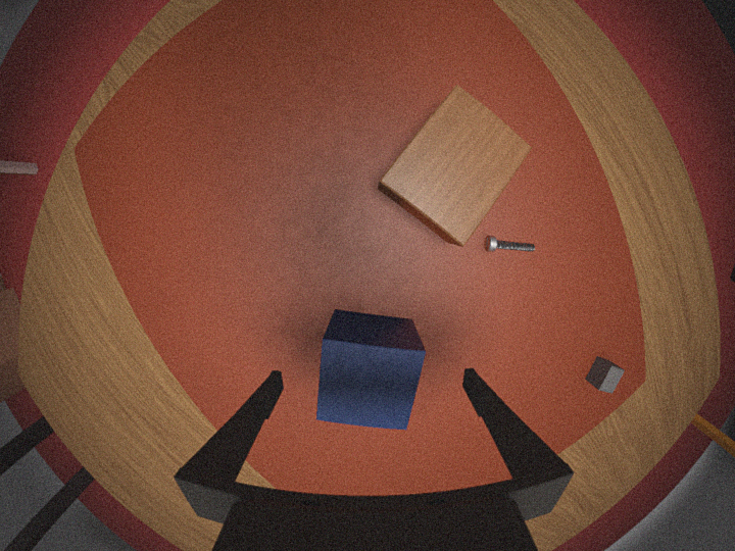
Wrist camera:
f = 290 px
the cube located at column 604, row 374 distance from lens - 18.3 cm
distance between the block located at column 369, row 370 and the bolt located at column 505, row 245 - 12.1 cm
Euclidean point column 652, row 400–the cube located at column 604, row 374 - 18.4 cm
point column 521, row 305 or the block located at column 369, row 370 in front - the block located at column 369, row 370
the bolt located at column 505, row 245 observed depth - 17.8 cm
